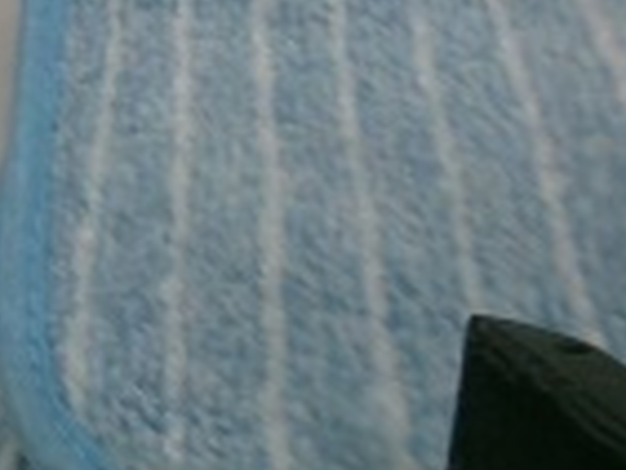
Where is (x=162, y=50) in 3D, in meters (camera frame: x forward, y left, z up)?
(0.169, 0.026, 0.032)

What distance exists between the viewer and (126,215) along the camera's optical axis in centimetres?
14.7

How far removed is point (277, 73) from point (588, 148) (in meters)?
0.049

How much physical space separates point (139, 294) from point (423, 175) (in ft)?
0.164

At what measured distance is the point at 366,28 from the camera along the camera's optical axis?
177 mm

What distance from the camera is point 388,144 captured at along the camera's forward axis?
0.164 meters

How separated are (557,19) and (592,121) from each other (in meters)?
0.024

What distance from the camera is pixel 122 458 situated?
12.2 cm

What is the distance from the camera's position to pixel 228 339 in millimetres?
136

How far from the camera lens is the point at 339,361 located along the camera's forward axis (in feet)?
0.447

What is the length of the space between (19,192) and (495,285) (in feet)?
0.234

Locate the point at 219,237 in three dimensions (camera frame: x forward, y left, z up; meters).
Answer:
(0.147, 0.014, 0.000)

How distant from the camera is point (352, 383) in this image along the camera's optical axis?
5.30 inches

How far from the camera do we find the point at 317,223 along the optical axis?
151 mm

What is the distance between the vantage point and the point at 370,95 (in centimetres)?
16.9

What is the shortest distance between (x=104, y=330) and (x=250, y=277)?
23 mm

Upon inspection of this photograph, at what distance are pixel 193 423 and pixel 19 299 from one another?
31 millimetres

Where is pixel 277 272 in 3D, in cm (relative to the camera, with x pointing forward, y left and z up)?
(14.4, 0.6, -0.6)
